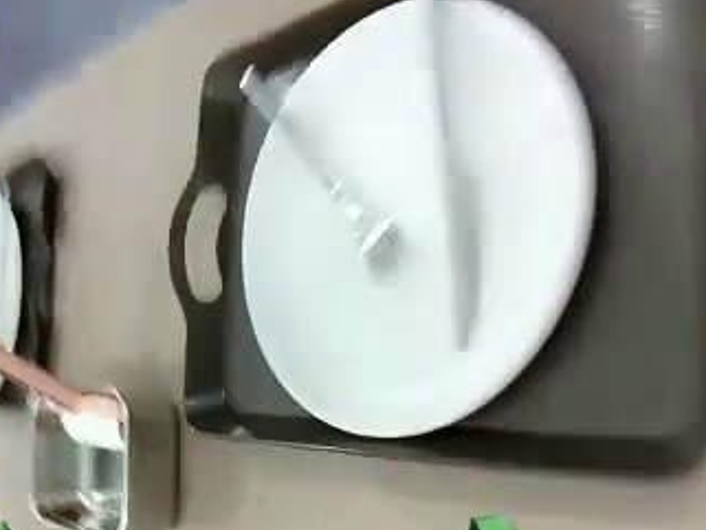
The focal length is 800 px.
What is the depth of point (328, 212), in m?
0.504
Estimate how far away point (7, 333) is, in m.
0.934
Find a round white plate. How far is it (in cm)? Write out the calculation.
Location: (357, 339)
Edges: (358, 434), (476, 1)
Apparent size = sqrt((476 - 358)^2 + (434 - 1)^2) = 449 px
Real size ≈ 25.7 cm
Depth = focal length * real size / apparent size = 800 * 25.7 / 449 = 45.8 cm
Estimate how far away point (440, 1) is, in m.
0.425
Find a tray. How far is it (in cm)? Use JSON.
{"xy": [621, 392], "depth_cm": 35.2}
